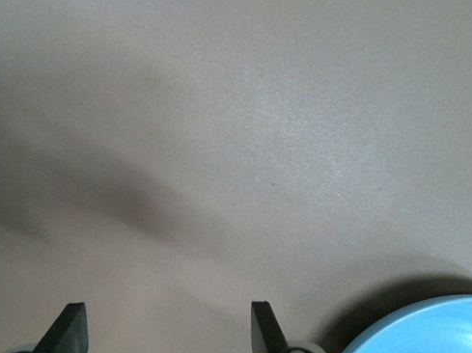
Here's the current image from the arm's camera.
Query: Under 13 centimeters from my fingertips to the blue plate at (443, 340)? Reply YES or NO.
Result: NO.
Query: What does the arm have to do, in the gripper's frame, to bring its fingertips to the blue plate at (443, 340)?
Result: Right by 18.7 centimeters, down by 6.5 centimeters, forward by 8.6 centimeters.
